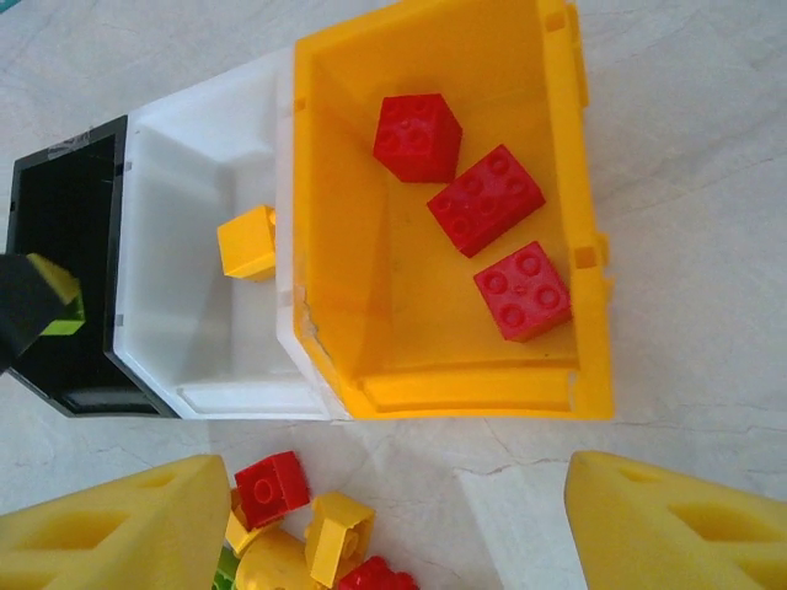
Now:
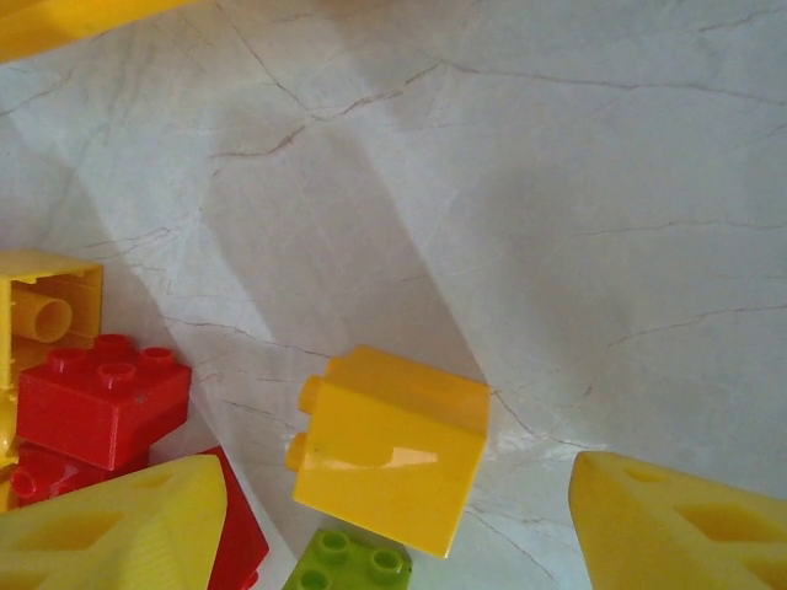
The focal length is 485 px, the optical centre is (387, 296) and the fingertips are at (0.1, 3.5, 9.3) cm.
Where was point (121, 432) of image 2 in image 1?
out of view
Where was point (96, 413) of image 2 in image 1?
out of view
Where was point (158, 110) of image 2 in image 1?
[425, 434]
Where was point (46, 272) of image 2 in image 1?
[358, 520]
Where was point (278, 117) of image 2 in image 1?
[495, 456]
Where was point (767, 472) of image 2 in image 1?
out of view
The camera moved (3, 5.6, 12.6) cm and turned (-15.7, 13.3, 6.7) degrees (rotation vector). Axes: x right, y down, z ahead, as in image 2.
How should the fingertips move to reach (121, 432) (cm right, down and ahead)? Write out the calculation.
In image 1: out of view, so can't triangulate
Depth ≈ 12.4 cm
Right of the camera = (x − centre x) × depth ÷ focal length = (121 − 387) × 12.4 ÷ 485 = -6.8 cm
Down from the camera = (y − centre y) × depth ÷ focal length = (432 − 296) × 12.4 ÷ 485 = 3.5 cm
Offset = (right, down, depth) − fingertips = (-6.8, 3.5, 12.4) − (0.1, 3.5, 9.3) = (-6.9, 0.0, 3.1) cm
If I closed now, would that point be between the fingertips? no
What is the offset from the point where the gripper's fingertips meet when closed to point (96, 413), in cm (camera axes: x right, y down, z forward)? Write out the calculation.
In image 1: out of view, so can't triangulate
Depth ≈ 12.2 cm
Right of the camera = (x − centre x) × depth ÷ focal length = (96 − 387) × 12.2 ÷ 485 = -7.3 cm
Down from the camera = (y − centre y) × depth ÷ focal length = (413 − 296) × 12.2 ÷ 485 = 2.9 cm
Offset = (right, down, depth) − fingertips = (-7.3, 2.9, 12.2) − (0.1, 3.5, 9.3) = (-7.4, -0.6, 2.9) cm
If I closed now, would that point be between the fingertips? no
